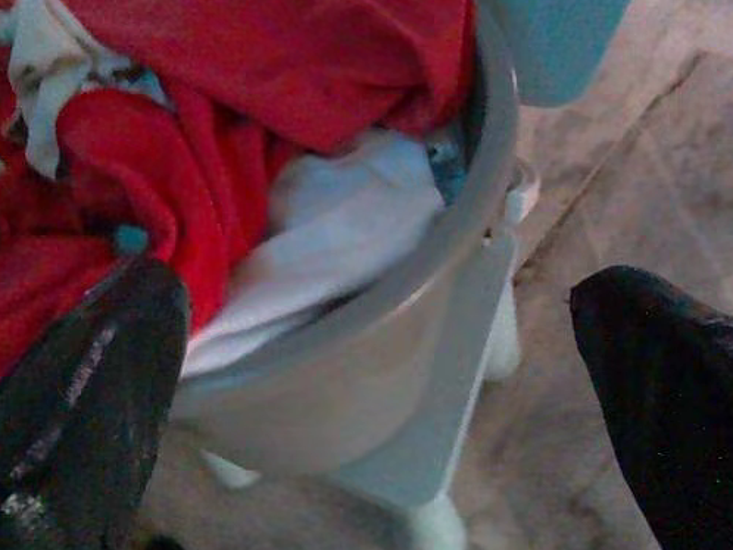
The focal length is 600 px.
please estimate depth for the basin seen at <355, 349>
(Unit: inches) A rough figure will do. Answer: Approximately 8 inches.
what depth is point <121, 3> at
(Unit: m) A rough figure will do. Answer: Maybe 0.27 meters.
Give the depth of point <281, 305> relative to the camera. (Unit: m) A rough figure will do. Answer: I'd estimate 0.21 meters.
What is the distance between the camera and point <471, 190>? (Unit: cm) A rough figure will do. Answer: About 23 centimeters.
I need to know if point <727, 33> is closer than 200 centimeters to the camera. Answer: Yes.
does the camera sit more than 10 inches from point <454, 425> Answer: Yes.
